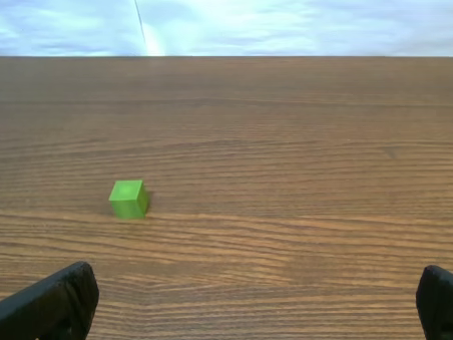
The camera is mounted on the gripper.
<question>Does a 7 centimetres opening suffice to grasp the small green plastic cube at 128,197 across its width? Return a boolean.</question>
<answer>True</answer>
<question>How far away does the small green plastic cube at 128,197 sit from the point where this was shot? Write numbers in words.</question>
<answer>Thirty-one centimetres.</answer>
